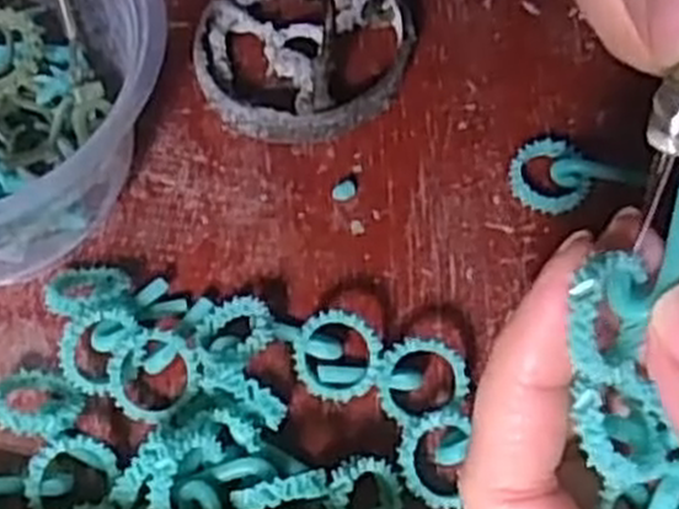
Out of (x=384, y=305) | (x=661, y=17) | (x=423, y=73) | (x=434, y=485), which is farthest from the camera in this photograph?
(x=423, y=73)

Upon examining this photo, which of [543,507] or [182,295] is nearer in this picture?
[543,507]

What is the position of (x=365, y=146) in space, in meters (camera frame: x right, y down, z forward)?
(0.008, -0.033, 0.291)

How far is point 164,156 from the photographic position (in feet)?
0.946

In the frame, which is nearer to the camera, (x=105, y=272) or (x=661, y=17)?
(x=661, y=17)

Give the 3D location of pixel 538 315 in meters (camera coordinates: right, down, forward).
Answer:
(0.035, 0.011, 0.174)

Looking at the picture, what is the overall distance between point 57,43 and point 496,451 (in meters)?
0.182

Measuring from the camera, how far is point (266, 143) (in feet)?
0.950

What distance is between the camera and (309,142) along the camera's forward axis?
28.9 cm

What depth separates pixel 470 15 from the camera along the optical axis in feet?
1.047

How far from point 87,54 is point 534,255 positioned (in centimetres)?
14.3

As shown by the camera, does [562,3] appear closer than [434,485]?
No

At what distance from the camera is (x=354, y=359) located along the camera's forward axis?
256 millimetres

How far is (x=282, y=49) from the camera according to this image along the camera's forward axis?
0.972ft

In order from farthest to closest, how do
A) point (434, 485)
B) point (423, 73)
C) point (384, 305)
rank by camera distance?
point (423, 73) → point (384, 305) → point (434, 485)

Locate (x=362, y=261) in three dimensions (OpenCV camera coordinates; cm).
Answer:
(0.6, 0.2, 27.1)

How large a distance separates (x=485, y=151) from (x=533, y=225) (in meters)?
0.028

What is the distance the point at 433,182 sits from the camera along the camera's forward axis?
0.934 feet

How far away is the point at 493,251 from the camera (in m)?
0.274

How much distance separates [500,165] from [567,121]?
27 mm

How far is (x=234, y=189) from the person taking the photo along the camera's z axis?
283 mm

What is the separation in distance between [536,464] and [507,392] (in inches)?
0.52

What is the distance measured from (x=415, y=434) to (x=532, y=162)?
0.096m
